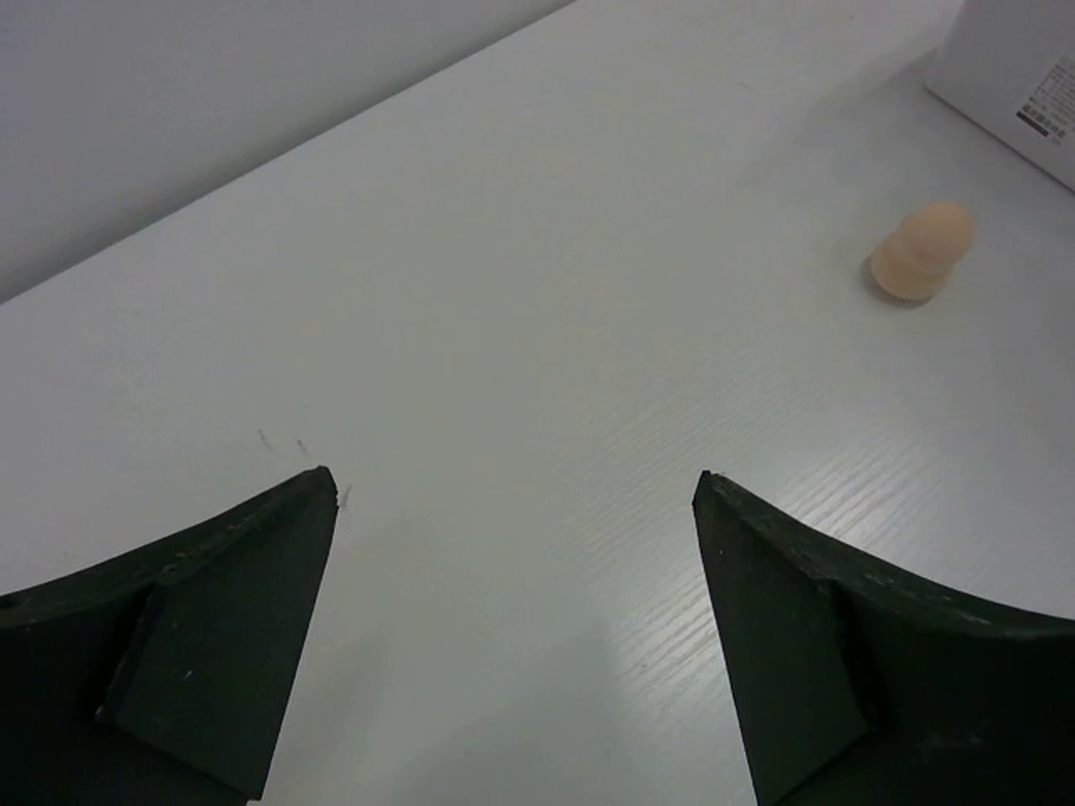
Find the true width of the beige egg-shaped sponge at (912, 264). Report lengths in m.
About 0.036 m, judging by the image.
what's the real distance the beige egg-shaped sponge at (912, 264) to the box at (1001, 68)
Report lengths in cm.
I'd say 15.1 cm.
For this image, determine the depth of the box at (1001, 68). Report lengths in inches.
14.8 in.
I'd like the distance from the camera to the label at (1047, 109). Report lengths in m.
I'd estimate 0.369 m.
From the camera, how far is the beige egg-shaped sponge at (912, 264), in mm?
I'd estimate 333 mm.
